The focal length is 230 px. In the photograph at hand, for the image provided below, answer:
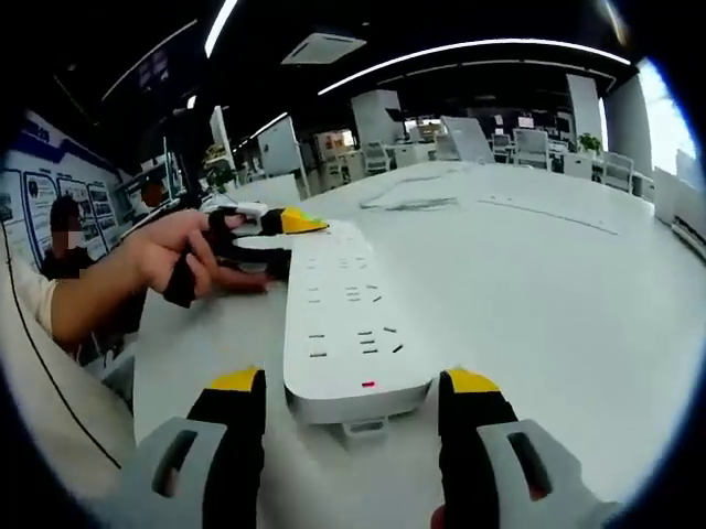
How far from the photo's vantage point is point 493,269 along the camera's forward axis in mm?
198

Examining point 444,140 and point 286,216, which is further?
point 444,140

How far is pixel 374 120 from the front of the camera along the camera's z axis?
5.430 meters

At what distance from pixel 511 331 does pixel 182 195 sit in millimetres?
997

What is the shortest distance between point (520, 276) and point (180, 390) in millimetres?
318

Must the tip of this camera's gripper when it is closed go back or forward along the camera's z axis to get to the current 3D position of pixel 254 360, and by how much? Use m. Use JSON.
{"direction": "forward", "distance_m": 0.029}

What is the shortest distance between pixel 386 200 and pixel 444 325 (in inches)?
14.43

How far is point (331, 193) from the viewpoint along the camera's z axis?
0.643 m

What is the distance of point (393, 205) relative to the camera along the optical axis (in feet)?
1.425

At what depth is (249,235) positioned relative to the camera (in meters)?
0.244

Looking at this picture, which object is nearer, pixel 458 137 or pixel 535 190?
pixel 535 190

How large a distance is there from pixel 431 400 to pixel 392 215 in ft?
1.051

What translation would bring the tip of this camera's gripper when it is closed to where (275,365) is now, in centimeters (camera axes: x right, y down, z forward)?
(-6.7, 1.5, 2.4)

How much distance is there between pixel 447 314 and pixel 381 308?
6.6 centimetres

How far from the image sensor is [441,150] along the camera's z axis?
2918mm

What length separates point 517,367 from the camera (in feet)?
0.352

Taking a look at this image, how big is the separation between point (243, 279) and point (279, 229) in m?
0.069

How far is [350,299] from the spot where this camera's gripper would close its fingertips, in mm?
40

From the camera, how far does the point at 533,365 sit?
103 millimetres

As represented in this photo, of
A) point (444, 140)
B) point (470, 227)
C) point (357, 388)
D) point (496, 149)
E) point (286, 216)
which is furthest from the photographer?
point (496, 149)

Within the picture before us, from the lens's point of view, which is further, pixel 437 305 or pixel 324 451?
pixel 437 305

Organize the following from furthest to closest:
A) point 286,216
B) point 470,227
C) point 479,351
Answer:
point 470,227, point 286,216, point 479,351

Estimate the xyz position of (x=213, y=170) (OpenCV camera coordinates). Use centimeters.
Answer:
(-197.3, -140.0, 266.8)

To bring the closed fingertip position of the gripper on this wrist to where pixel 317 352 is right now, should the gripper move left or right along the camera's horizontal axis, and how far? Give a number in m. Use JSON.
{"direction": "left", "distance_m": 0.027}

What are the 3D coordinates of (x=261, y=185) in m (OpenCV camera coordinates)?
(-0.850, -0.782, 1.980)

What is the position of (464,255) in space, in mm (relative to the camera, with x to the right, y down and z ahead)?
(122, -15, 231)

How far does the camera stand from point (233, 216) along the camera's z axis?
0.231 metres
